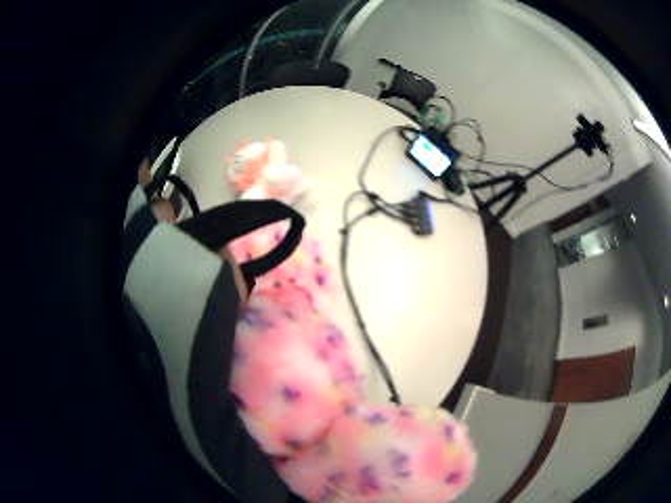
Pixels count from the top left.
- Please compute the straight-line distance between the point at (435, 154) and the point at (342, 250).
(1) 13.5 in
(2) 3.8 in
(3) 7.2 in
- 1
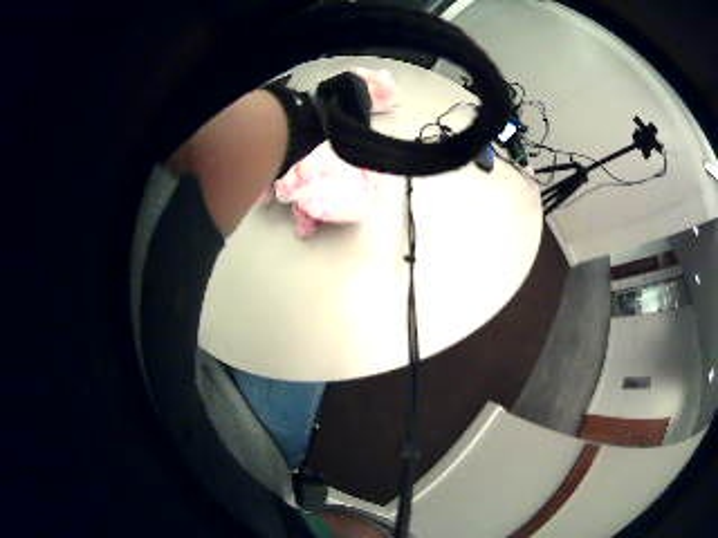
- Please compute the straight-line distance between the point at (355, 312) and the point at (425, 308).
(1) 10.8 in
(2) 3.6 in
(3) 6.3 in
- 2
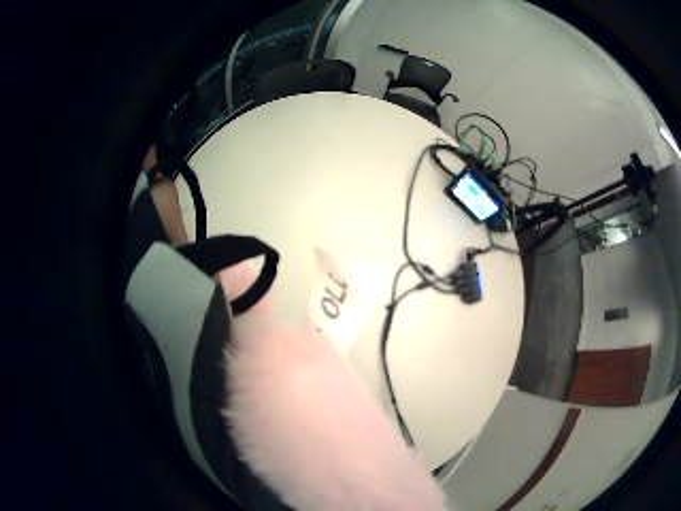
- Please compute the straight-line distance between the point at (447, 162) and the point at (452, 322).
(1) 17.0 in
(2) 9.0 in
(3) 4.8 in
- 1
